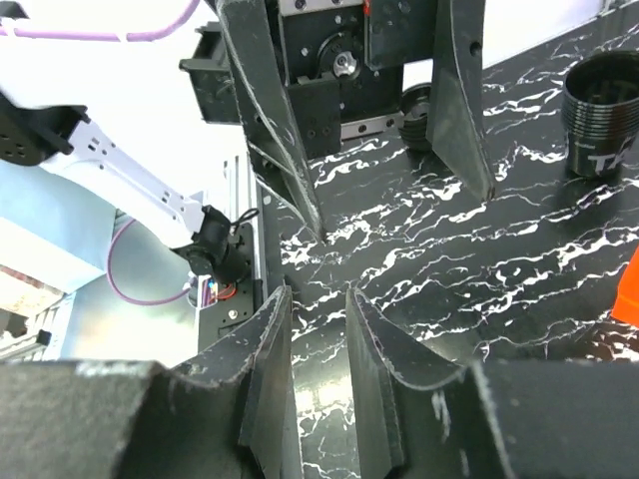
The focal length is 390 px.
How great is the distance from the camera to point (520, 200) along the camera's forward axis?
0.543 meters

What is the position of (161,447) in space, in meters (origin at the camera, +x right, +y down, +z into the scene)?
(-0.016, 0.020, 0.039)

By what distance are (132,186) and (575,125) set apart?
534 millimetres

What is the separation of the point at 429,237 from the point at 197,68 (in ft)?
1.283

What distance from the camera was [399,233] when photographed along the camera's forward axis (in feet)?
1.956

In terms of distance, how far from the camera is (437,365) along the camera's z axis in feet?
0.249

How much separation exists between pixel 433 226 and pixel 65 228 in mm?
723

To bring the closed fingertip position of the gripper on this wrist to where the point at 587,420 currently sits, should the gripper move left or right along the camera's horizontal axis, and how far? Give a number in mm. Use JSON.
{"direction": "right", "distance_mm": 23}

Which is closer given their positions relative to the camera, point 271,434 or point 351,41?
point 271,434

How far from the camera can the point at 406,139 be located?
2.091 feet

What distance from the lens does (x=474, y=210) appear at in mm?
564

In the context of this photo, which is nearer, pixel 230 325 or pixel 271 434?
pixel 271 434

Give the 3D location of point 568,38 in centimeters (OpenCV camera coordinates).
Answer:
(41.9, -35.1, 66.0)

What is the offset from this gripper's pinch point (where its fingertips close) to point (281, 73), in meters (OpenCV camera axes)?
(-0.019, -0.104, 0.045)

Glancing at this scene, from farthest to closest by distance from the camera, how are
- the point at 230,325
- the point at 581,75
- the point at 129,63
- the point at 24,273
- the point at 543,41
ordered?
the point at 24,273, the point at 543,41, the point at 230,325, the point at 581,75, the point at 129,63

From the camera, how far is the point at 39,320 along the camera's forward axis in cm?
85.6

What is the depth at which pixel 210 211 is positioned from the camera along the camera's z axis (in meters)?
0.581

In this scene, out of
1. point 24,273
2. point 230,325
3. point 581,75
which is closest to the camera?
point 581,75

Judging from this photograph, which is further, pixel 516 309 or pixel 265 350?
pixel 516 309

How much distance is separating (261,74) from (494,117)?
0.560m

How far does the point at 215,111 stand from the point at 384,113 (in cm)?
15.2

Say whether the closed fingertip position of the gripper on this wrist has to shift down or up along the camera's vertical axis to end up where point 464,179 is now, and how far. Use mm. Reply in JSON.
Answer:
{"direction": "up", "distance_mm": 56}

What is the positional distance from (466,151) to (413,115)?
1.442ft

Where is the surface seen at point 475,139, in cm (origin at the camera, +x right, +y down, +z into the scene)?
(8.0, -5.5, 20.5)

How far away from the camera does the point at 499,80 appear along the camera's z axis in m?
0.675

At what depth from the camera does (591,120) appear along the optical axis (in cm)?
43.3

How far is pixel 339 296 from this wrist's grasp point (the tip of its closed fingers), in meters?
0.436
